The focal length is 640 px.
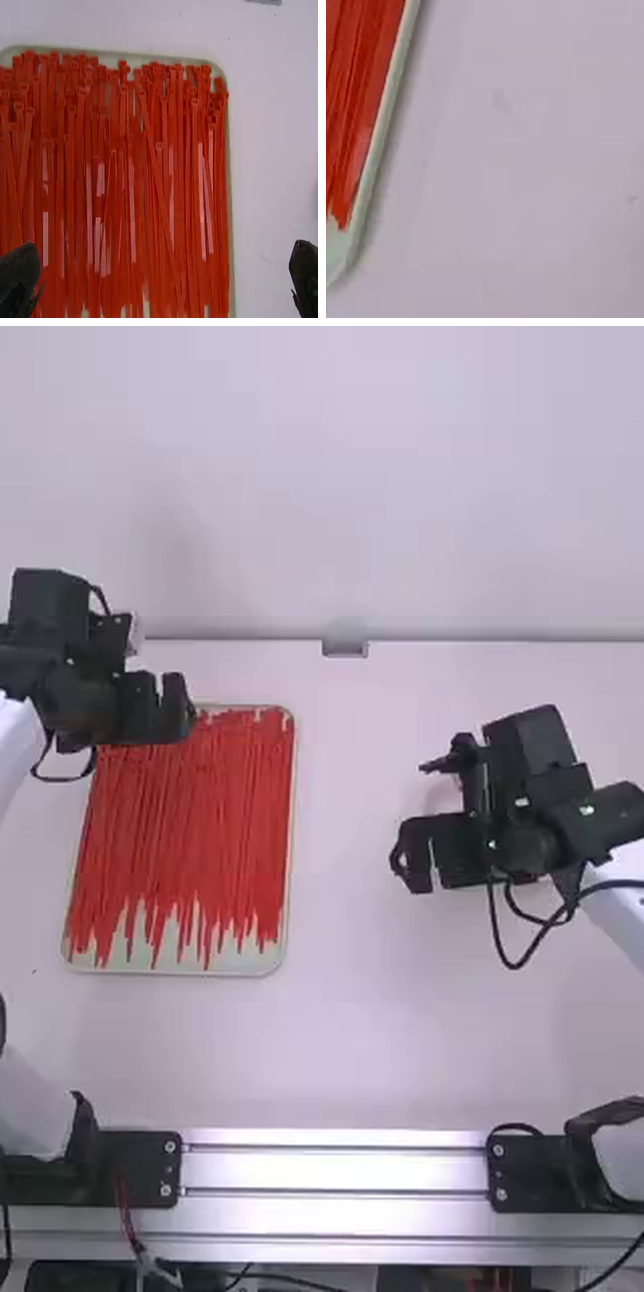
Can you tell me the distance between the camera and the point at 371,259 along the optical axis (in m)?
0.318

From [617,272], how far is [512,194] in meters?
0.059

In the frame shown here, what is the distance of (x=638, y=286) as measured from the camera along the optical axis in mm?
261

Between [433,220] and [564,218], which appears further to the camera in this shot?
[433,220]

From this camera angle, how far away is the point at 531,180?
28.3cm

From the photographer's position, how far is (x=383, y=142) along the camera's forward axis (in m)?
0.312

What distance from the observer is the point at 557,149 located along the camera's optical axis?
0.914 ft

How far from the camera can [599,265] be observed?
0.268 meters

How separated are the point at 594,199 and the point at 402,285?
105mm

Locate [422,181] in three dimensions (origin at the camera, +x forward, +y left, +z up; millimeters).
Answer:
(307, 29, -11)

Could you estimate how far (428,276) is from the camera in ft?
0.999

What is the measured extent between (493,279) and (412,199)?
0.056m

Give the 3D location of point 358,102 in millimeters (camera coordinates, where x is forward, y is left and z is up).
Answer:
(315, 60, 27)

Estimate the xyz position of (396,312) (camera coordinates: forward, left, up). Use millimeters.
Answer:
(311, 43, -75)

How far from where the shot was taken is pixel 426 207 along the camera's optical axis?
12.04 inches

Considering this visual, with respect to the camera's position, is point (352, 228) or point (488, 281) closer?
point (488, 281)

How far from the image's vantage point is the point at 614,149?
26.8 cm

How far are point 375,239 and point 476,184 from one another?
62mm

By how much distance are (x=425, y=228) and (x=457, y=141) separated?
0.146 ft

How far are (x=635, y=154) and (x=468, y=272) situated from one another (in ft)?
0.311
